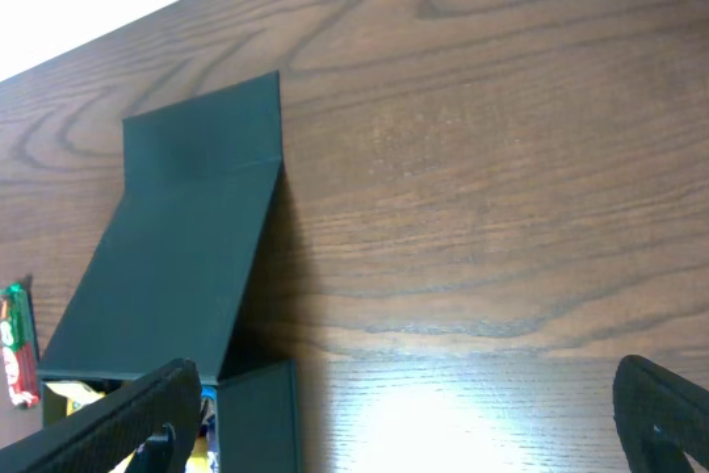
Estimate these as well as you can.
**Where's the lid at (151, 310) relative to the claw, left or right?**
left

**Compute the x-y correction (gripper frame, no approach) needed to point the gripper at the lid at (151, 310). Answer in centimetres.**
left by 19.6, then down by 12.1

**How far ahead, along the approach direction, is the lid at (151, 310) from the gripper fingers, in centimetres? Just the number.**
20.3

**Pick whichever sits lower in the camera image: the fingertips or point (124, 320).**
the fingertips

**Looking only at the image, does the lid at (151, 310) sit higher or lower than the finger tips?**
higher

